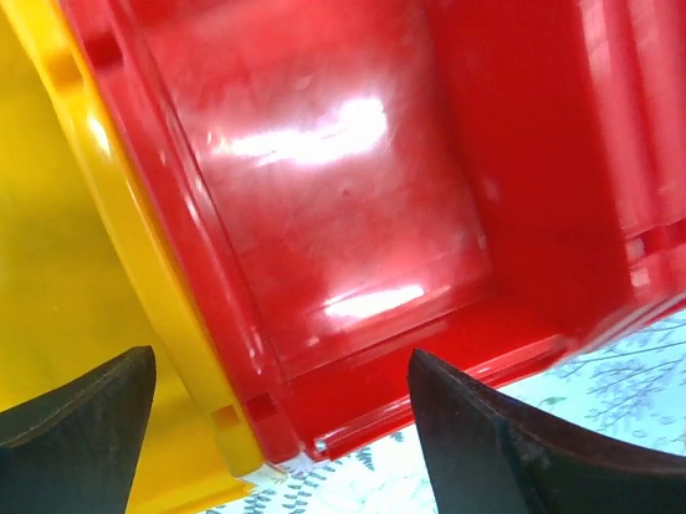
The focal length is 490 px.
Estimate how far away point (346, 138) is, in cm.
18.7
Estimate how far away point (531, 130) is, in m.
0.148
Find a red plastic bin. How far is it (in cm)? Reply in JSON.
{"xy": [397, 176], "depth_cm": 19.3}
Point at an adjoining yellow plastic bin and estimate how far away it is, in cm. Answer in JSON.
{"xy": [24, 297], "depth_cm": 18.5}
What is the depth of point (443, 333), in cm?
19.8
